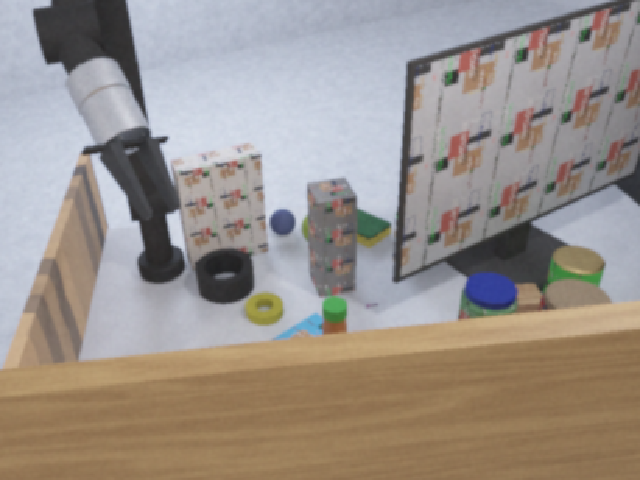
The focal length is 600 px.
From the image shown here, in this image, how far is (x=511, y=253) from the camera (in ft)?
3.874

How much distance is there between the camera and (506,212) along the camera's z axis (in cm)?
108.8

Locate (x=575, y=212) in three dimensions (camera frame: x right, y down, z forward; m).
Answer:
(0.517, -0.058, 1.330)

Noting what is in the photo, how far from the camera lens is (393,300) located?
43.52 inches

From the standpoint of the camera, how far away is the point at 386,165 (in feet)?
9.212

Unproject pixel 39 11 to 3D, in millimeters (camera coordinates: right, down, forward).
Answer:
(-357, -291, 718)

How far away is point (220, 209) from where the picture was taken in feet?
3.692

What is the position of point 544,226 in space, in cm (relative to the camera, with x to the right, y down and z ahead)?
(44.2, -2.8, 128.9)

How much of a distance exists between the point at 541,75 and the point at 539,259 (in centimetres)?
36.8

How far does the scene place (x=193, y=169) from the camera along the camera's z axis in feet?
3.470

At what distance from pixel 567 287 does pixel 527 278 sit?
238 millimetres

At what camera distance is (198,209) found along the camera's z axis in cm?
110.6

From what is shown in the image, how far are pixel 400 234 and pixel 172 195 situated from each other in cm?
38.1

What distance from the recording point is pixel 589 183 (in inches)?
47.01

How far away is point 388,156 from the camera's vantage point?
2.882m

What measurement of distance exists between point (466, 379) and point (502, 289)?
60.1cm
